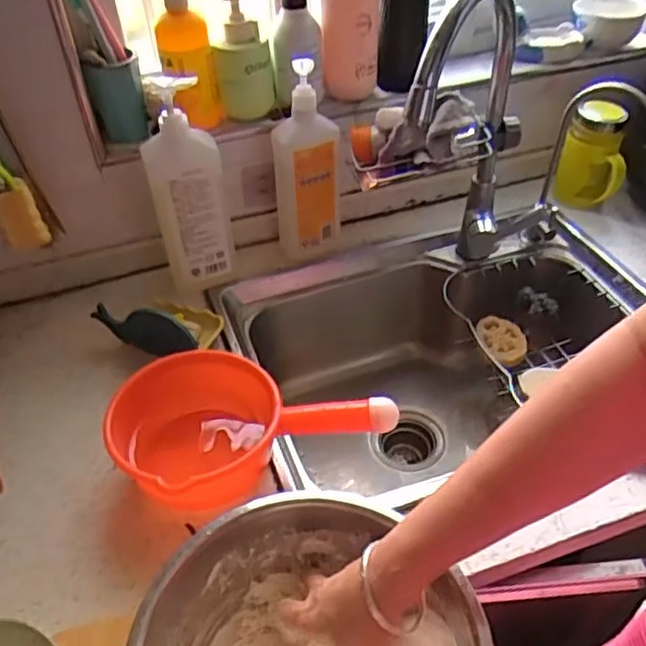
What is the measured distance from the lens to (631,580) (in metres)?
0.667

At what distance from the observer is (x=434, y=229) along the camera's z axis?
1.027 m

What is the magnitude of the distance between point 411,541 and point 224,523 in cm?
16.5

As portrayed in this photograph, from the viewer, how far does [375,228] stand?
103.3 centimetres

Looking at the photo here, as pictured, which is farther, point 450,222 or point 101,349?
point 450,222

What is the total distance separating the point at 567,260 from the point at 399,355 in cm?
30.1

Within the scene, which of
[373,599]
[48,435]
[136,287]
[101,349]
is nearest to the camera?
[373,599]

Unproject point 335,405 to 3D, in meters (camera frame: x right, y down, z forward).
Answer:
(0.012, 0.083, 0.638)

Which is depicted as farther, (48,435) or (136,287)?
(136,287)

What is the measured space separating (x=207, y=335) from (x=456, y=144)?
1.305ft

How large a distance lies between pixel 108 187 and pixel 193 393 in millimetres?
327

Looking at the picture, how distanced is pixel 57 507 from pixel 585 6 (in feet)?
3.625

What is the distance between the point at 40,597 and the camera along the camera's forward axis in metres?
0.600

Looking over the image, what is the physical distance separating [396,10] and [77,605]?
83.5 centimetres

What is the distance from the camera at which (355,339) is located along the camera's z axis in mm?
1032

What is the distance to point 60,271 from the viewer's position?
901 millimetres

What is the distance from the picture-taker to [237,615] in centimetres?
54.5

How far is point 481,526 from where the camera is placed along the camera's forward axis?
0.416m

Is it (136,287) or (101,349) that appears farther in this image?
(136,287)

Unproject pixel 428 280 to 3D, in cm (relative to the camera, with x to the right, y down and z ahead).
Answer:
(16.6, -6.5, 101.1)

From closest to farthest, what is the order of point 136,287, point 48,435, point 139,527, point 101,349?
point 139,527 → point 48,435 → point 101,349 → point 136,287

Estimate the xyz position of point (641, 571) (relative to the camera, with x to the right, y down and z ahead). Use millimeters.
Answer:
(331, 259, 664)

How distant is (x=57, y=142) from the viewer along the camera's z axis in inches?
30.88
